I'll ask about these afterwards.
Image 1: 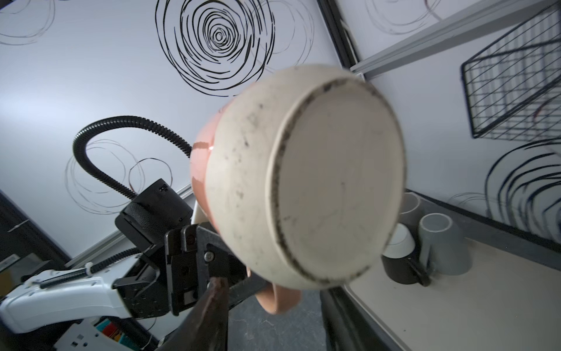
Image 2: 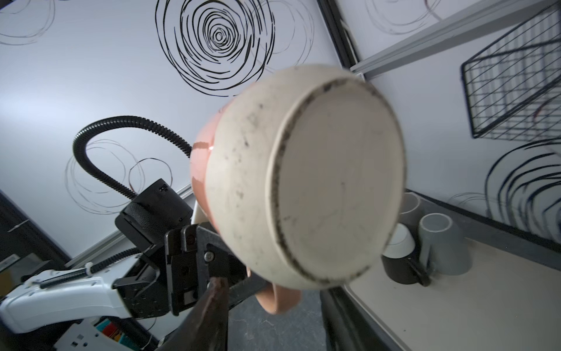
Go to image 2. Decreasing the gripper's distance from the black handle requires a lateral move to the right.
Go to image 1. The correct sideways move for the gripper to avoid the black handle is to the left.
